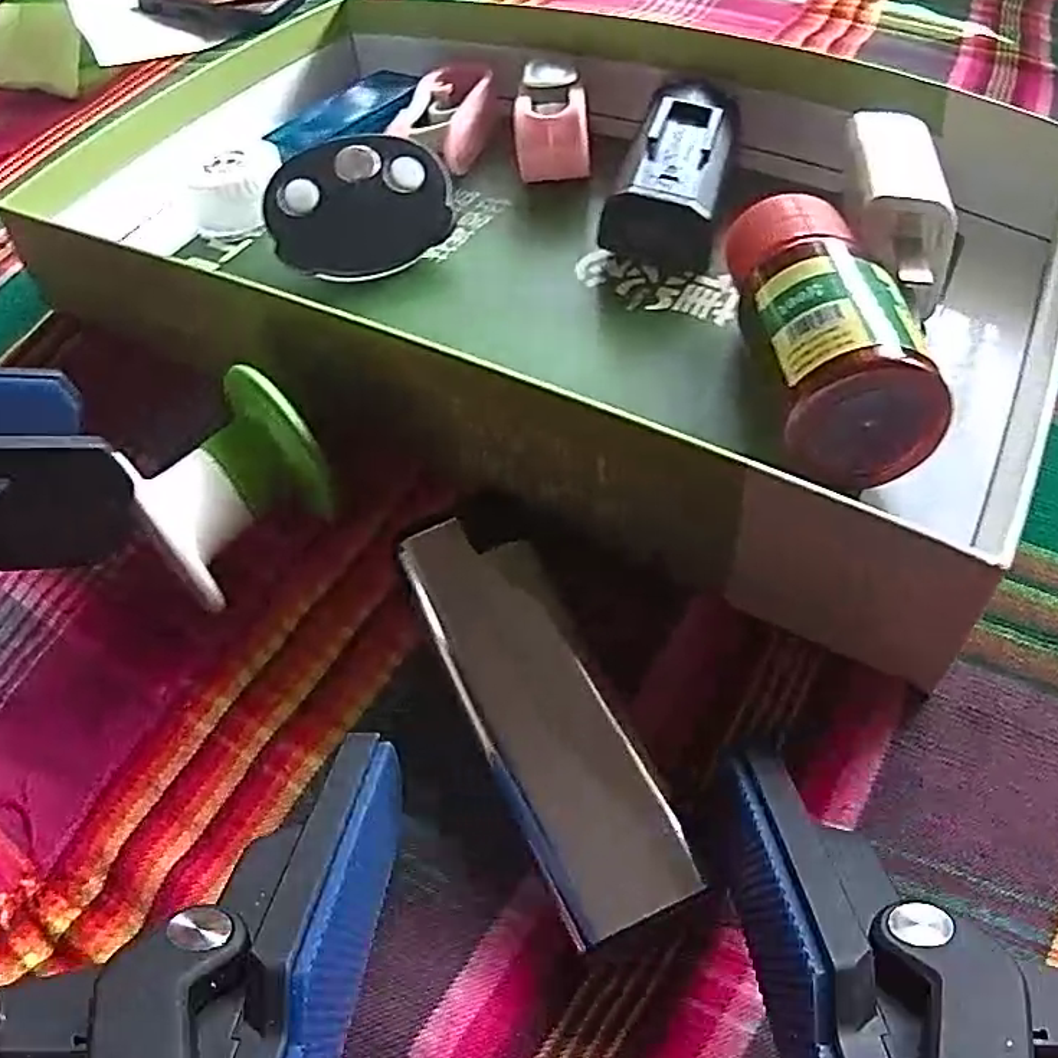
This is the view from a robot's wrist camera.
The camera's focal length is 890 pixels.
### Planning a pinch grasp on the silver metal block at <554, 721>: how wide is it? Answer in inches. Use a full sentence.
The real-world width of the silver metal block at <554, 721> is close to 0.8 inches.

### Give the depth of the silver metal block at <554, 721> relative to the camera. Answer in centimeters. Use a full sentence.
The distance from the camera to the silver metal block at <554, 721> is 12.6 centimeters.

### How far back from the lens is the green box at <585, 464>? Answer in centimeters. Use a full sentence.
The distance between the lens and the green box at <585, 464> is 13.5 centimeters.

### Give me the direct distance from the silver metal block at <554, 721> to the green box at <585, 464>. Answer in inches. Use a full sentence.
The silver metal block at <554, 721> and the green box at <585, 464> sit about 1.5 inches from each other.

